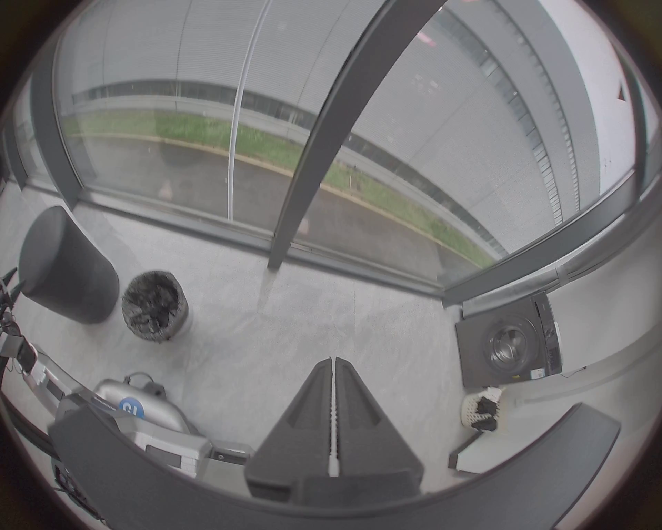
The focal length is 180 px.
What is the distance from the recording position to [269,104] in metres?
0.397
